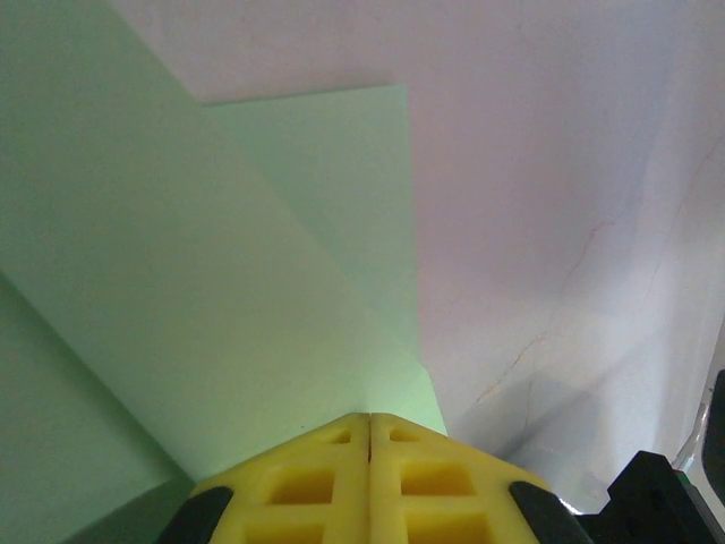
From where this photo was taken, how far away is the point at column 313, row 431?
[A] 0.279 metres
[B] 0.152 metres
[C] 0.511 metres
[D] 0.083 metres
D
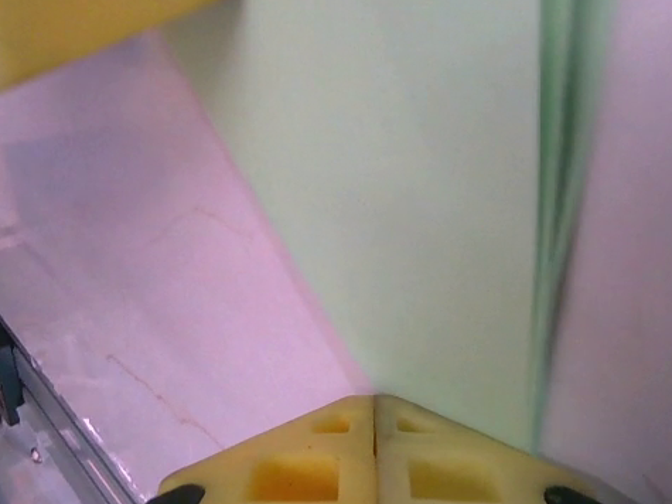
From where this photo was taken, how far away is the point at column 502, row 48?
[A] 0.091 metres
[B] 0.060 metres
B
